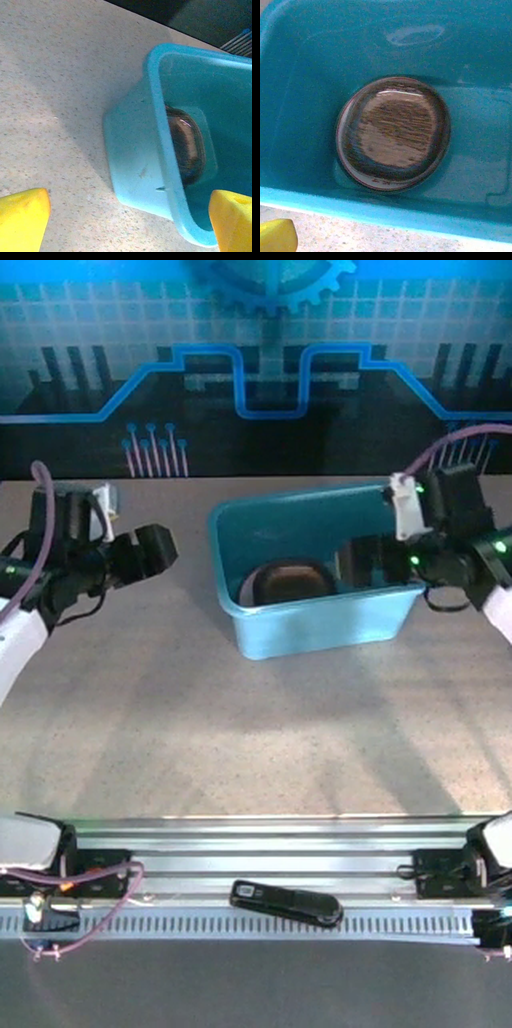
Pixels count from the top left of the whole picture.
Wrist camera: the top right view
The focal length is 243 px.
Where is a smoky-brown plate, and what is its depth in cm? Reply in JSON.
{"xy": [393, 129], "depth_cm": 35.1}
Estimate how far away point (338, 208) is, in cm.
18.7
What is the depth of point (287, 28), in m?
0.28
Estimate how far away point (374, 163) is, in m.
0.34
